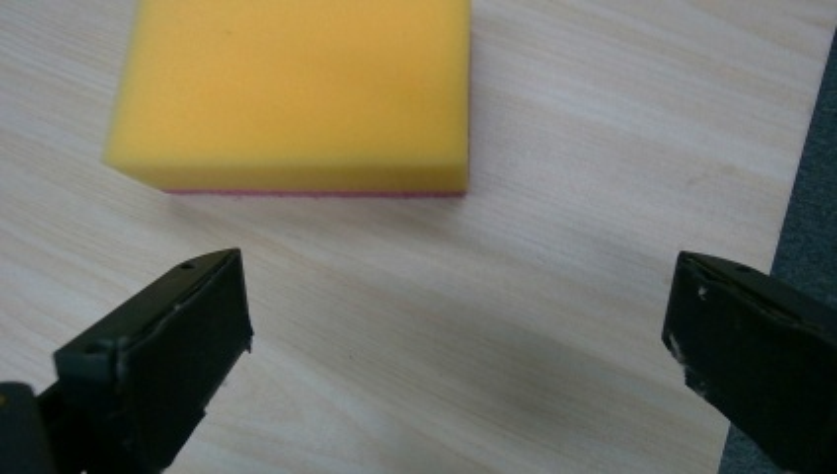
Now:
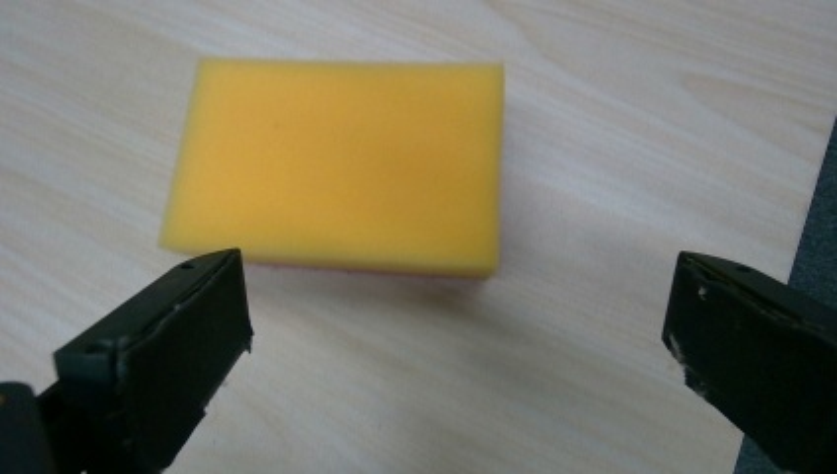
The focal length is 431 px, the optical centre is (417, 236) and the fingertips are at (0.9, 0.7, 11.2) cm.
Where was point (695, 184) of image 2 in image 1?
[688, 88]
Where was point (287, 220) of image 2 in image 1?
[240, 128]
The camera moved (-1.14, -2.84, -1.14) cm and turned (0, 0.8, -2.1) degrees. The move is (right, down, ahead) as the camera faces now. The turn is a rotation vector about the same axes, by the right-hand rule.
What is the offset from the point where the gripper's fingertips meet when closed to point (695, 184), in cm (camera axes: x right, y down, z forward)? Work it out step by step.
Match in image 1: (688, 88)
Lens distortion: small
Without the rotation = (688, 88) rotated by (0, -0.8, 2.1) degrees = (685, 99)
Disparity in y = 99 - 184 = -85 px
Pixels from centre = 99 - 236 = -137 px
Depth = (focal length · move down - pixels from centre · move ahead) / disparity = (431 · (-2.84) - (-137) · (-1.14)) / (-85) = (-1224.04 - 156.18) / (-85) = -1380.22 / (-85) = 16.2 cm
Right of the camera ≈ 10.6 cm
Down from the camera ≈ -2.0 cm
Offset = (right, down, depth) - fingertips = (10.6, -2.0, 16.2) - (0.9, 0.7, 11.2) = (9.7, -2.7, 5.0) cm
Would the fingertips close on that exact spot? no
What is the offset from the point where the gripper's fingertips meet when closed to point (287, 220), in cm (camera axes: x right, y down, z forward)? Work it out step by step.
Match in image 1: (240, 128)
Lens distortion: small
Without the rotation = (240, 128) rotated by (0, -0.8, 2.1) degrees = (237, 121)
Disparity in y = 121 - 220 = -99 px
Pixels from centre = 121 - 236 = -115 px
Depth = (focal length · move down - pixels from centre · move ahead) / disparity = (431 · (-2.84) - (-115) · (-1.14)) / (-99) = (-1224.04 - 131.1) / (-99) = -1355.14 / (-99) = 13.7 cm
Right of the camera = (x - centre x) · depth / focal length = (287 - 417) · 13.7 / 431 = -4.1 cm
Down from the camera = (y - centre y) · depth / focal length = (220 - 236) · 13.7 / 431 = -0.5 cm
Offset = (right, down, depth) - fingertips = (-4.1, -0.5, 13.7) - (0.9, 0.7, 11.2) = (-5.0, -1.2, 2.5) cm
Would the fingertips close on that exact spot? no
